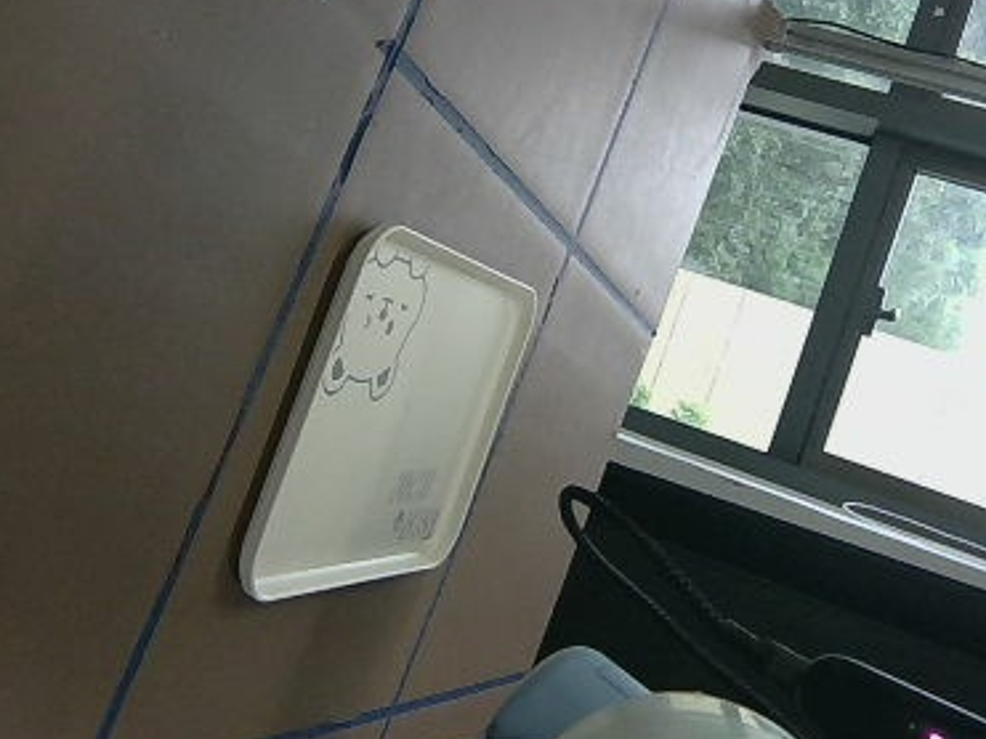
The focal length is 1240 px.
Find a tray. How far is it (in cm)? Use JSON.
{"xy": [421, 346], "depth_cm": 80.6}
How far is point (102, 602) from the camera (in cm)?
55.8
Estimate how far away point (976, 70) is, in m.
1.405
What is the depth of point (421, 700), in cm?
103.1
